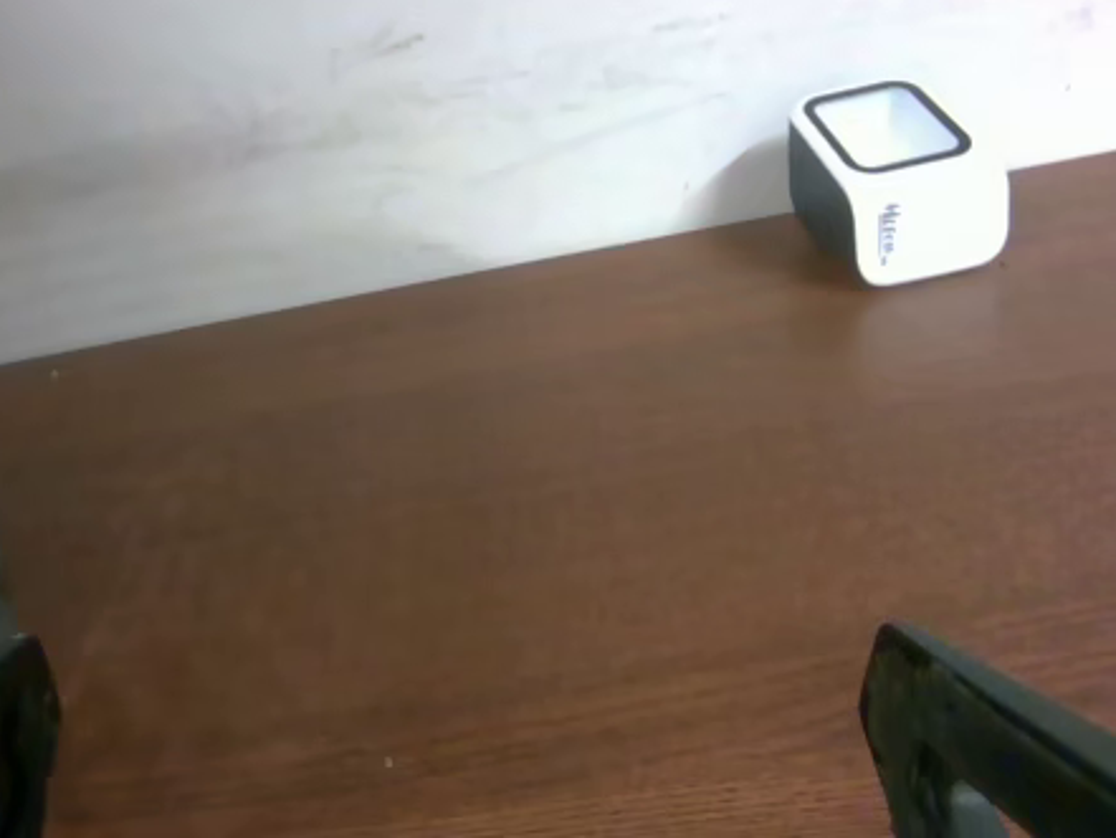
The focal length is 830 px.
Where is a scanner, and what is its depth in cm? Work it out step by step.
Position in the image: (897, 183)
Edge pixels: (790, 189), (1007, 176)
Span in the image = √((1007 − 790)² + (189 − 176)²) = 217 px
True span ≈ 12.6 cm
Distance = focal length × true span ÷ span in the image = 830 × 12.6 ÷ 217 = 48.2 cm
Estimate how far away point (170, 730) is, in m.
0.317
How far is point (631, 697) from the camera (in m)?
0.287
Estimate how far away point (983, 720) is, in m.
0.075
